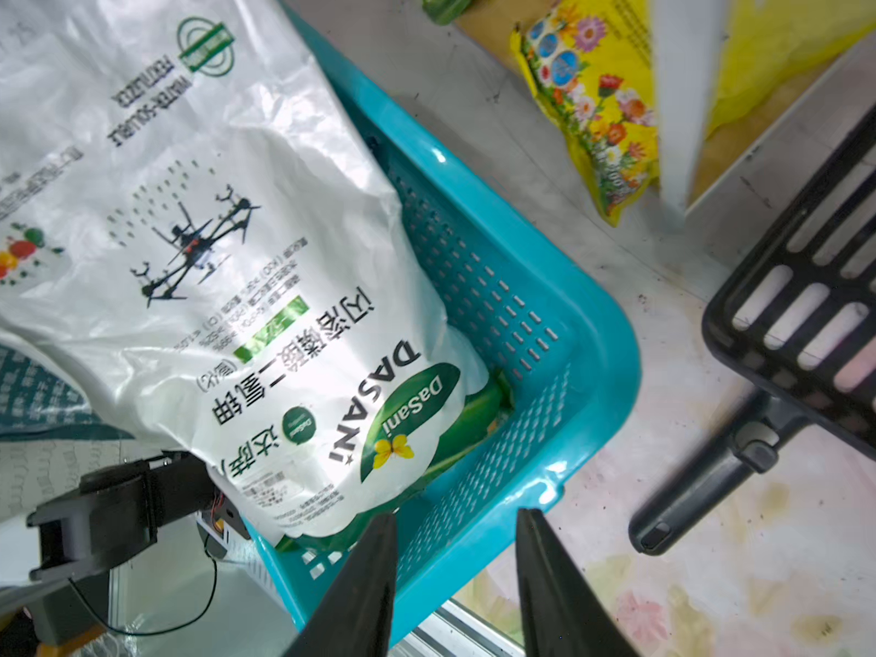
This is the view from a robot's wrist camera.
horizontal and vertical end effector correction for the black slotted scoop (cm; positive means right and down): (18.5, -1.1)
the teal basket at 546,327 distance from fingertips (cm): 17.0
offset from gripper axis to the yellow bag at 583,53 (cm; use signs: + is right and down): (6.0, -11.6)
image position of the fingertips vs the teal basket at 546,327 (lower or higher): lower
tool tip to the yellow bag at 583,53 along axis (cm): 14.6
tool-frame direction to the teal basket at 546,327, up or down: down
